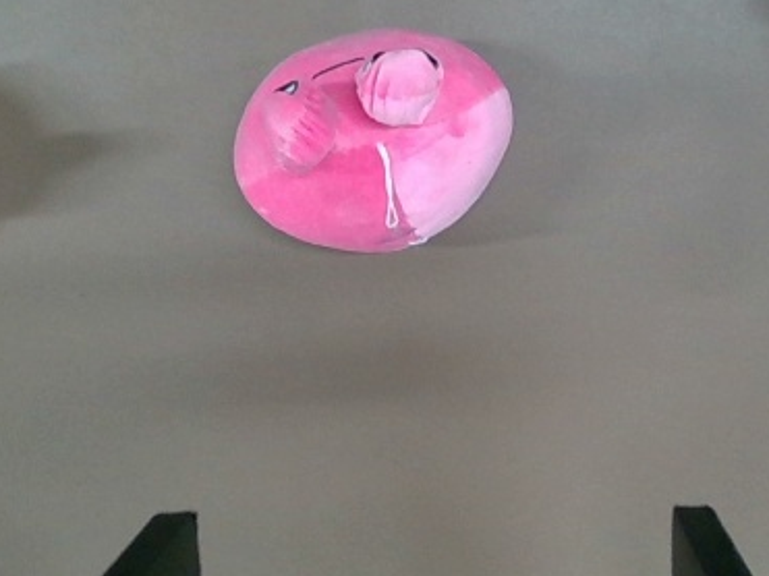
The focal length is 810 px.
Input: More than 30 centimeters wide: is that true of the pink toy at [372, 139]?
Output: No.
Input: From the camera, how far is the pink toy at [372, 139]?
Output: Roughly 47.4 centimeters.
